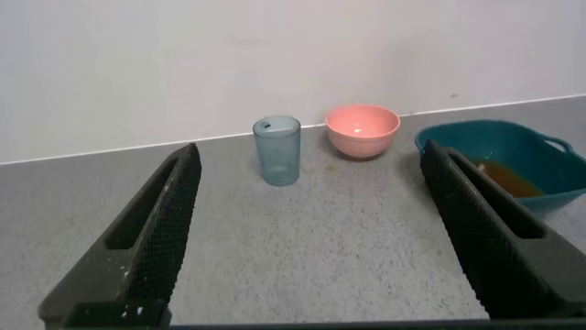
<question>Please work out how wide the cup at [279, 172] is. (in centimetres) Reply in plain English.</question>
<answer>The physical width of the cup at [279, 172] comes out to 7.5 cm.</answer>
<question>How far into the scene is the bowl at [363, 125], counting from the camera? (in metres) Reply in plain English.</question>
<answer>In camera coordinates, the bowl at [363, 125] has a depth of 0.652 m.</answer>
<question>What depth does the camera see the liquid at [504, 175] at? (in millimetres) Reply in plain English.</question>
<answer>In this image, the depth of the liquid at [504, 175] is roughly 512 mm.</answer>
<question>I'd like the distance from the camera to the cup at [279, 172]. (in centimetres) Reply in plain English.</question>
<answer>In this image, the depth of the cup at [279, 172] is roughly 53.8 cm.</answer>
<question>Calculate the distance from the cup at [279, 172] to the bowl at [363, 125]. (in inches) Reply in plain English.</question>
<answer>The direct distance between the cup at [279, 172] and the bowl at [363, 125] works out to 9.3 in.</answer>
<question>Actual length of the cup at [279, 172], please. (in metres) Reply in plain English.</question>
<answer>Physically, the cup at [279, 172] is about 0.129 m in length.</answer>
